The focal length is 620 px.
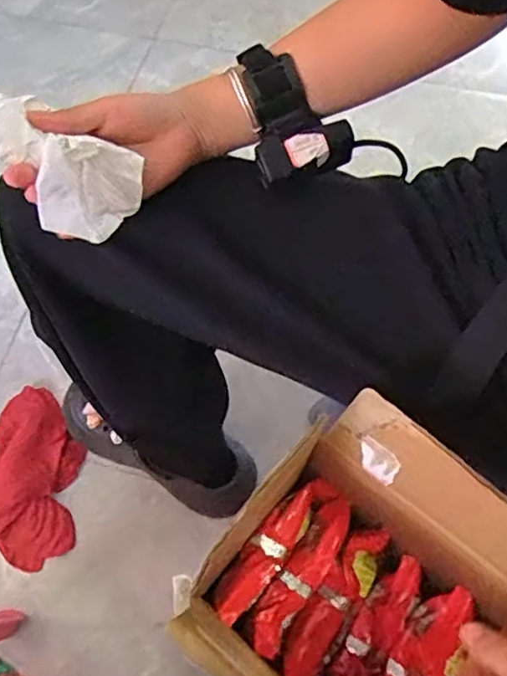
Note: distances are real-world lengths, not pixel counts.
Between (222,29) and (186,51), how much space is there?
104 millimetres

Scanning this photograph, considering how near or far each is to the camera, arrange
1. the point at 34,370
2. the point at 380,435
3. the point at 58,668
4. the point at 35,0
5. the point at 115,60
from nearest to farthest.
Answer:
the point at 380,435 < the point at 58,668 < the point at 34,370 < the point at 115,60 < the point at 35,0

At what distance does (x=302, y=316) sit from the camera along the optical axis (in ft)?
1.566

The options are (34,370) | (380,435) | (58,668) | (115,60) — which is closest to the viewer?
(380,435)

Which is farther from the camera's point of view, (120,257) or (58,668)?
(58,668)

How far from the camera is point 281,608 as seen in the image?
0.528 meters

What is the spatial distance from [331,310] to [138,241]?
6.14 inches

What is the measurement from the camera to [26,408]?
0.852 metres

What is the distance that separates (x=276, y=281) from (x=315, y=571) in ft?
0.810

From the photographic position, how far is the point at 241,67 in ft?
1.402

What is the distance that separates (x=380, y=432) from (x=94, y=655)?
0.549 m

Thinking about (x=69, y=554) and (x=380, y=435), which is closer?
(x=380, y=435)

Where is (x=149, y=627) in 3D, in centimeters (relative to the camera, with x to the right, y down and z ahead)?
(-12.6, 34.6, 76.4)

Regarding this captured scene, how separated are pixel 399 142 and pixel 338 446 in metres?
0.716

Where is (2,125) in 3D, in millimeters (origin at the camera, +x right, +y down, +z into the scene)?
(-152, -129, 358)

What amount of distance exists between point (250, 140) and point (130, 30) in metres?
0.904

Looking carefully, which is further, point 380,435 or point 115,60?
point 115,60

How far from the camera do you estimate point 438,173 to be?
1.637 feet

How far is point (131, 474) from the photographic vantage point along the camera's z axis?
0.847m

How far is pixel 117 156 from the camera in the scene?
40.0 centimetres

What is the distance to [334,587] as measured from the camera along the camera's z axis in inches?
21.02

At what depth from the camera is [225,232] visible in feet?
1.541

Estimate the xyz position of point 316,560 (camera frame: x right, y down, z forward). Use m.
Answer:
(0.052, 0.185, 0.537)
